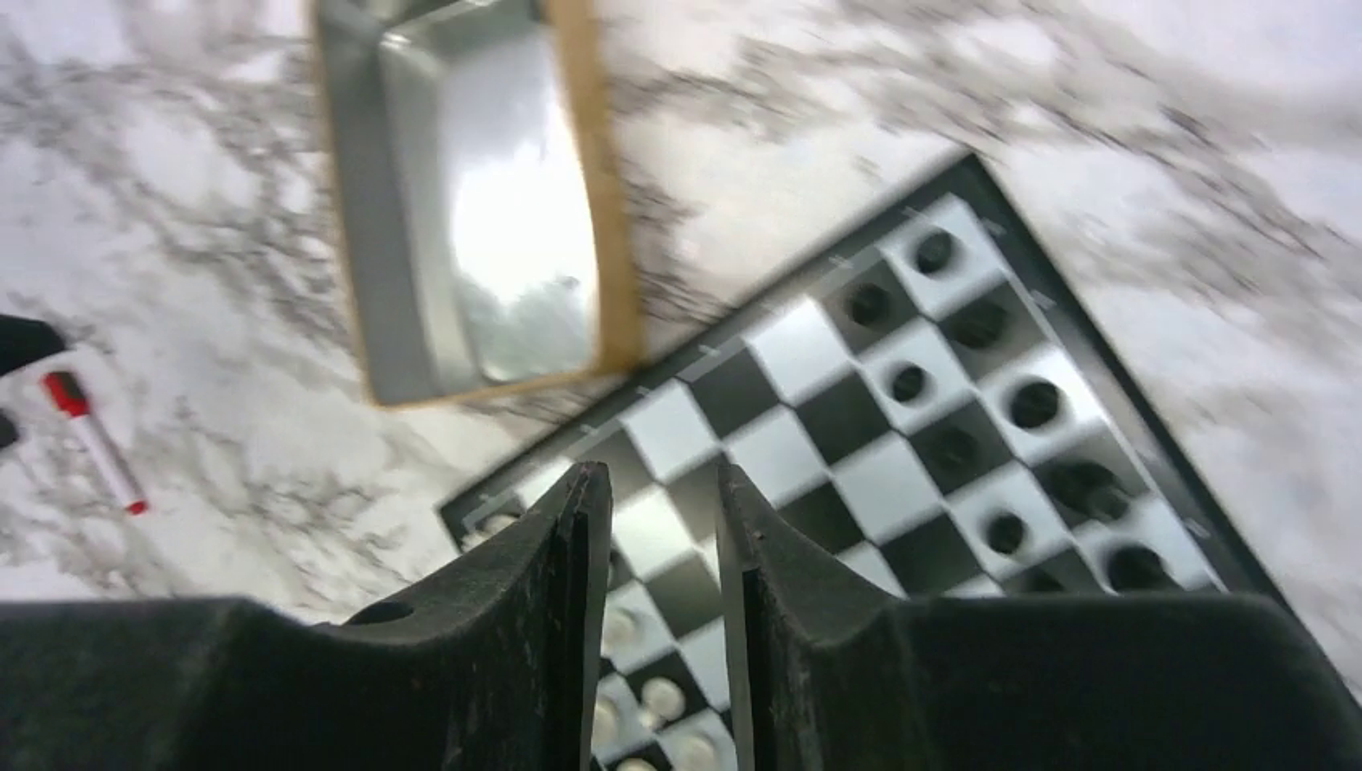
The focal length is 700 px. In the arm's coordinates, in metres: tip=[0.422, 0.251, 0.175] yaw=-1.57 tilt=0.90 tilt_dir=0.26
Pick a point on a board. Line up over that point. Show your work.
Board: at (919, 400)
Spot straight below the gripper: (779, 433)
Gap right in the picture: about 0.054 m
Gap up in the picture: about 0.013 m
Picture right, in the arm's axes = (cos(yaw), sin(yaw)) = (cos(-1.57), sin(-1.57)) = (0.001, -1.000)
Picture up, in the arm's axes = (-sin(yaw), cos(yaw)) = (1.000, 0.001)
Move = gap right * picture right + gap up * picture up = 0.054 * (0.001, -1.000) + 0.013 * (1.000, 0.001) = (0.013, -0.054) m
Goal = tip + move = (0.422, 0.251) + (0.013, -0.054) = (0.435, 0.197) m
Distance to move = sqrt(0.013^2 + (-0.054)^2) = 0.056 m
Already lined up (within 0.02 m)? 0.056 >= 0.02, so no
